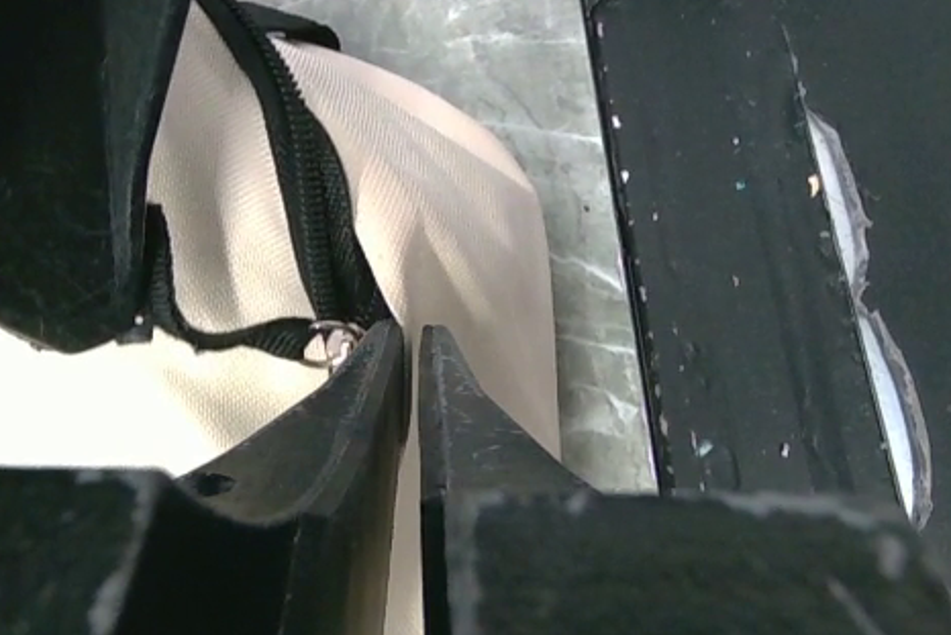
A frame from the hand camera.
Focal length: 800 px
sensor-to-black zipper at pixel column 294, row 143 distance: 15.5 centimetres
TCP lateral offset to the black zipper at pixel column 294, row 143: 2.3 centimetres left
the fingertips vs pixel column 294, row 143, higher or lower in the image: lower
